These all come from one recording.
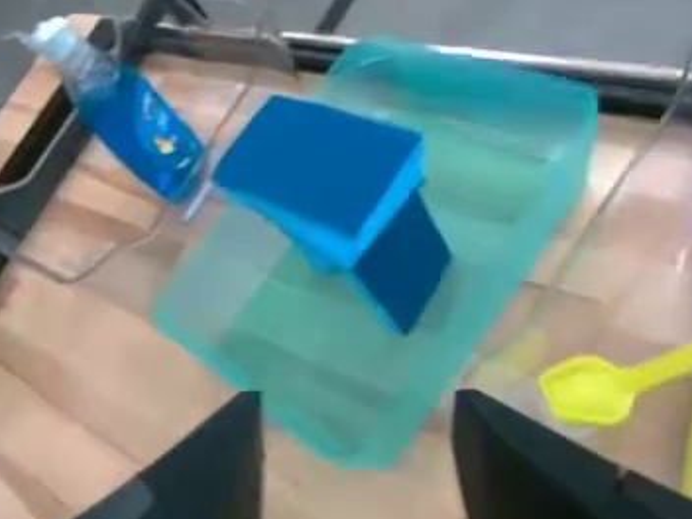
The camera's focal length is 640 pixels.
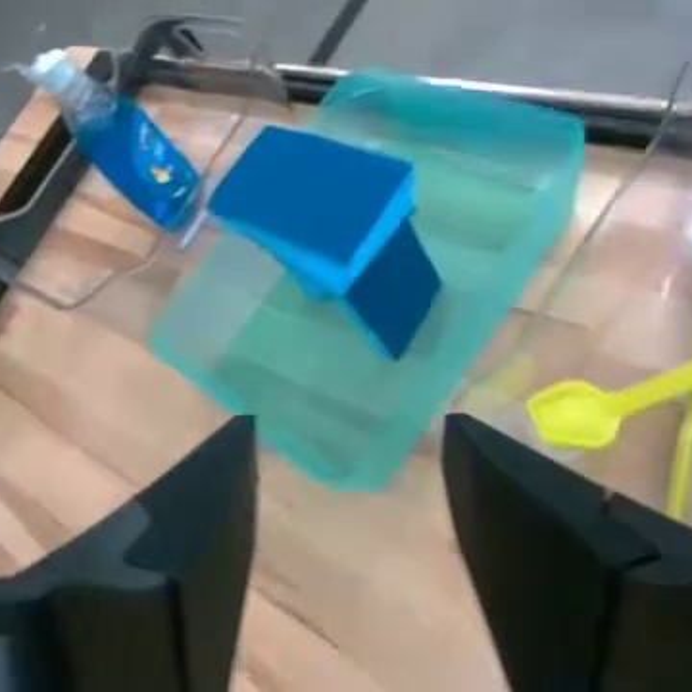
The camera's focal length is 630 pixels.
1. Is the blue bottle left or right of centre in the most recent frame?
left
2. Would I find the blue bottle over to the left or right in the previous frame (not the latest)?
left
